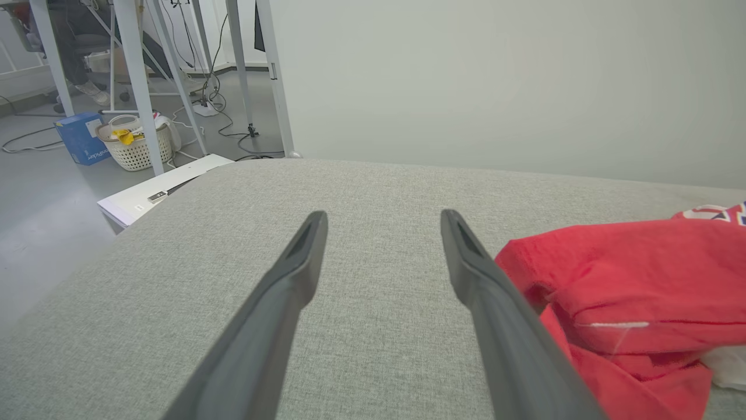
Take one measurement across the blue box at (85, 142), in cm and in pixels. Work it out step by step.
Actual size: about 19.1 cm
Opposite edges: (76, 115), (92, 163)
Apparent size = sqrt((92 - 76)^2 + (163 - 115)^2) = 51 px
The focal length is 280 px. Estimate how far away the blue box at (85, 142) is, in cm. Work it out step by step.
Distance from the camera = focal length * actual size / apparent size = 280 * 19.1 / 51 = 104.9 cm
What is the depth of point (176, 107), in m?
1.73
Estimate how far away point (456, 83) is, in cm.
52.3
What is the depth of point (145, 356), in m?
0.18
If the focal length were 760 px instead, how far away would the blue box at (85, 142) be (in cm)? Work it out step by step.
Distance from the camera = focal length * actual size / apparent size = 760 * 19.1 / 51 = 284.6 cm
